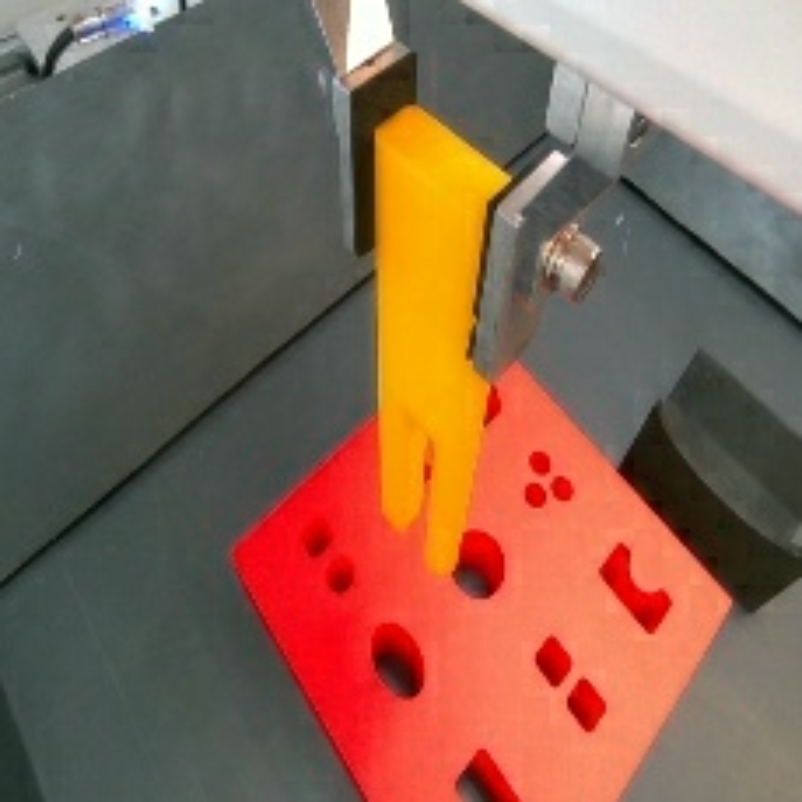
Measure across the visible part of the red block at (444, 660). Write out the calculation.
True size ≈ 22.9 cm
Edge pixels: (340, 754), (633, 493)
Size in pixels = sqrt((633 - 340)^2 + (754 - 493)^2) = 392 px
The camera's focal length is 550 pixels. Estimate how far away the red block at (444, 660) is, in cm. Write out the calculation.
Distance = focal length * true size / size in pixels = 550 * 22.9 / 392 = 32.1 cm
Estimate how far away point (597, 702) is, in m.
0.323
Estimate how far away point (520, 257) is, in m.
0.112
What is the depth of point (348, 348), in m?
0.485
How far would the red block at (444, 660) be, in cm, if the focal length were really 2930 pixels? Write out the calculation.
Distance = focal length * true size / size in pixels = 2930 * 22.9 / 392 = 171.2 cm
